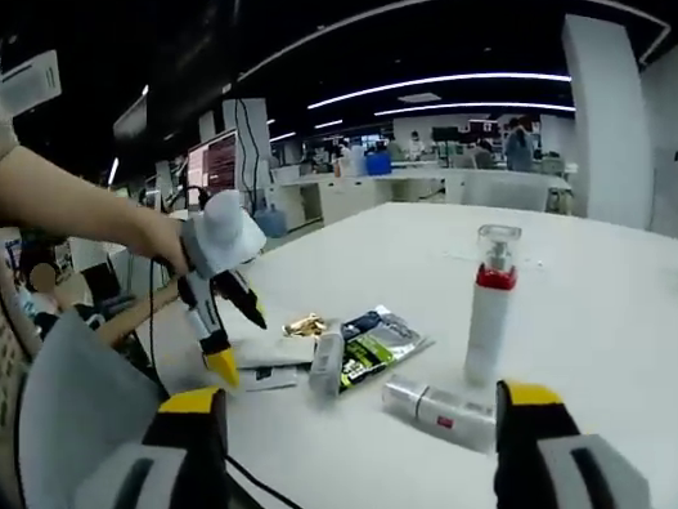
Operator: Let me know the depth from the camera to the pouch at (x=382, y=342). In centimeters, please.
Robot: Roughly 33.3 cm.
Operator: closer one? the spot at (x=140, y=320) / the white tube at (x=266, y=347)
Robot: The white tube at (x=266, y=347) is in front.
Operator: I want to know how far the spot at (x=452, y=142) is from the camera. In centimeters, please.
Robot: About 441.3 cm from the camera.
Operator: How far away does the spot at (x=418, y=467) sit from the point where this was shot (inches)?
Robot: Looks like 6.6 in.
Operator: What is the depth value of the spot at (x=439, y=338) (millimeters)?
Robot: Maybe 329 mm.
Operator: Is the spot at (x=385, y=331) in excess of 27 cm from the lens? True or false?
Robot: true
